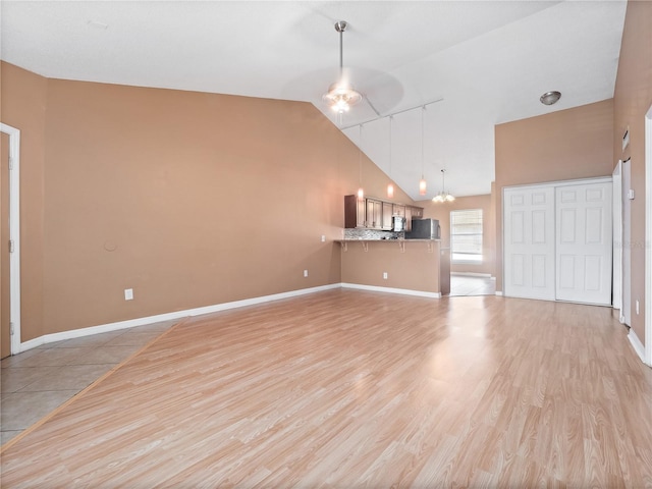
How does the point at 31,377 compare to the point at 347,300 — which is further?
the point at 347,300

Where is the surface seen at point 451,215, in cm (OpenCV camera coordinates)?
(406, -94, 963)

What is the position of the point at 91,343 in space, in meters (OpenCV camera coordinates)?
(-2.49, 1.05, 3.16)

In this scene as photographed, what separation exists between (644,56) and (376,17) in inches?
97.0

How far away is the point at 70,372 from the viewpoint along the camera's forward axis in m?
2.50

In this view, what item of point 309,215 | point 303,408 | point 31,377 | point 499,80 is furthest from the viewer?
point 309,215

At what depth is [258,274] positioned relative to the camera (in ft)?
16.9

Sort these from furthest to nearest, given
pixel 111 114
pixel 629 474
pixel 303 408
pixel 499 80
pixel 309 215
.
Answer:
pixel 309 215 > pixel 499 80 > pixel 111 114 > pixel 303 408 > pixel 629 474

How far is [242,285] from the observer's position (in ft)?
16.1

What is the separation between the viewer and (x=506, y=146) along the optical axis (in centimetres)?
570

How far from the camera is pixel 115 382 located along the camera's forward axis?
7.62 ft

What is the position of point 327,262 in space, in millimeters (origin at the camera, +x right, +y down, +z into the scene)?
(33, 390, 6531)

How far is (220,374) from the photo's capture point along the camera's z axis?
2.43 m

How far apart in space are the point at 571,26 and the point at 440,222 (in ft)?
21.1

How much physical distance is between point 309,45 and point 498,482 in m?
4.25

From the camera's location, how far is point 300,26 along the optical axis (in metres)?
3.23

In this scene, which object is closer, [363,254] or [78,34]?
[78,34]

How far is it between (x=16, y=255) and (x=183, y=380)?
2.19 meters

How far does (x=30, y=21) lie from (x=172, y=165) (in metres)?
1.83

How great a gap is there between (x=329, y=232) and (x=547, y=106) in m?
4.52

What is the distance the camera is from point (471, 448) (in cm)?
152

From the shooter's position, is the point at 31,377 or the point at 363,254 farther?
the point at 363,254

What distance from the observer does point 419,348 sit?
295cm
